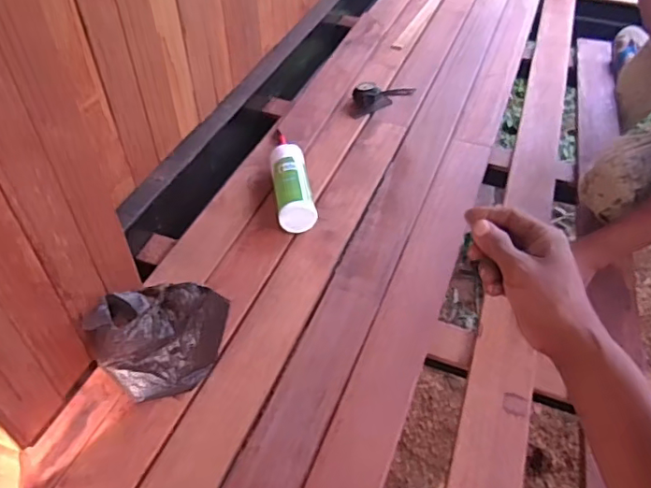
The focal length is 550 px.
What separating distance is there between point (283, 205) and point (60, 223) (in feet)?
1.325

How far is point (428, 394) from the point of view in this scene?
5.361 ft

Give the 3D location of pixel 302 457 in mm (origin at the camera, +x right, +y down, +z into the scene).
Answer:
(-29, 269, 697)

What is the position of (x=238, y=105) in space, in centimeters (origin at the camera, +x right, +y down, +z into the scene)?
(-17.2, -27.5, 109.8)

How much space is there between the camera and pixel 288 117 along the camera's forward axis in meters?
1.188

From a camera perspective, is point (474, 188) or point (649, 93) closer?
point (474, 188)

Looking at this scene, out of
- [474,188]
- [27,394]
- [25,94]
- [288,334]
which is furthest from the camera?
[474,188]

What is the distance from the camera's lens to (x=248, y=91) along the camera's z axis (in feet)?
3.657

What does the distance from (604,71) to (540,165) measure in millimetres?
434

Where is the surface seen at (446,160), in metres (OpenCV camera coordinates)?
(0.245, -0.169, 1.121)

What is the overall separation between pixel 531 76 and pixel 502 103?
0.523 feet

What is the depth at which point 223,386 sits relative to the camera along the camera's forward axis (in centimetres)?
75.9

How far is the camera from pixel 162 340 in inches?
27.28

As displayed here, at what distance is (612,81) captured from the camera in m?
1.305

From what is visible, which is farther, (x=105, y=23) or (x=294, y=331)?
(x=294, y=331)

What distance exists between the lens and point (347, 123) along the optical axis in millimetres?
1191

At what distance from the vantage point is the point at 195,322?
732 mm

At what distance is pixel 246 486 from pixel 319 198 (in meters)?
0.529

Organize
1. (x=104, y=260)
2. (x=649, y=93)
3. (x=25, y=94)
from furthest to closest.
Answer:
(x=649, y=93) > (x=104, y=260) > (x=25, y=94)

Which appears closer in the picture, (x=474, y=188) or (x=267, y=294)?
(x=267, y=294)

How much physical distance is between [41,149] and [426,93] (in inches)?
36.58

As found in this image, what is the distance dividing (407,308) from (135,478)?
44.7 cm

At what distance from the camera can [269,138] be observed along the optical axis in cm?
114.0
